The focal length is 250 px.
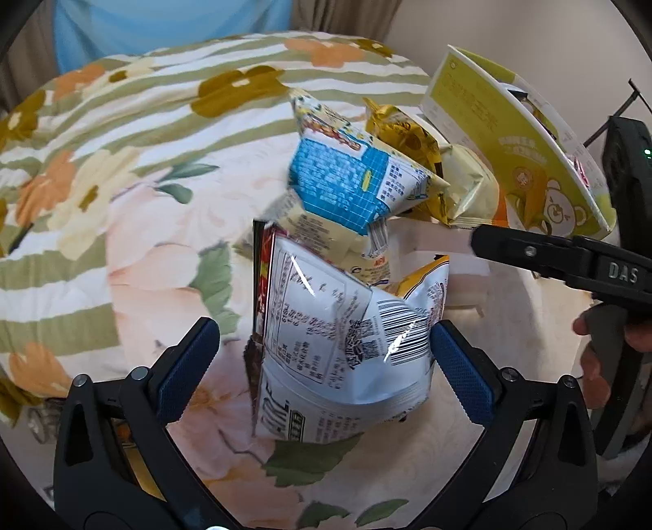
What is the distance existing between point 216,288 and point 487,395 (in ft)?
0.54

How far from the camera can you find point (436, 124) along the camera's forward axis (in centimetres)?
31.5

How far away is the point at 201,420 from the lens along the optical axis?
0.12 metres

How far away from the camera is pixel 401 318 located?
0.10 metres

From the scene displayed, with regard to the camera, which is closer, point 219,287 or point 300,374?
point 300,374

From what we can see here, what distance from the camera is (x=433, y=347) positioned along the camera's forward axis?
9.8 centimetres

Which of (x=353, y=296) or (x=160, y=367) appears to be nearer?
(x=160, y=367)

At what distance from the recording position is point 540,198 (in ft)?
0.66

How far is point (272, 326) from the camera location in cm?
9.2

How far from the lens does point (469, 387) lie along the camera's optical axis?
68 millimetres

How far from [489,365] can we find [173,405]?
109 mm

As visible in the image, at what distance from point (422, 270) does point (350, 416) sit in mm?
78

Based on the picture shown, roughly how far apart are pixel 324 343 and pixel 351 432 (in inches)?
2.02

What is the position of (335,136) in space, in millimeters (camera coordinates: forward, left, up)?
(120, -5, 58)

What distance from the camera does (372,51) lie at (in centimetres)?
86.7

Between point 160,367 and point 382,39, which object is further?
point 382,39

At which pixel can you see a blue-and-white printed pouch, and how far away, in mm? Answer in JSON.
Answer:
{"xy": [346, 179], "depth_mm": 115}

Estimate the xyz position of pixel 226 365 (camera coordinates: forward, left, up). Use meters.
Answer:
(0.141, 0.064, -0.074)
